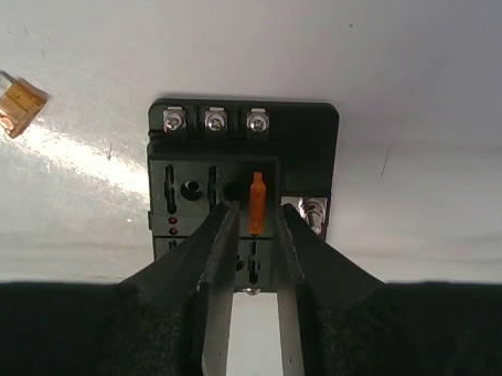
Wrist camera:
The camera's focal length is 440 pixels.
how far ahead of the gripper tips is the yellow fuse at (15,107) along its axis
Answer: 0.034 m
State whether the yellow fuse at (15,107) appears left or right of the gripper.
Answer: left
What's the lateral misalignment of the small translucent orange fuse at (256,203) relative to the jaws?
Answer: 0.003 m right
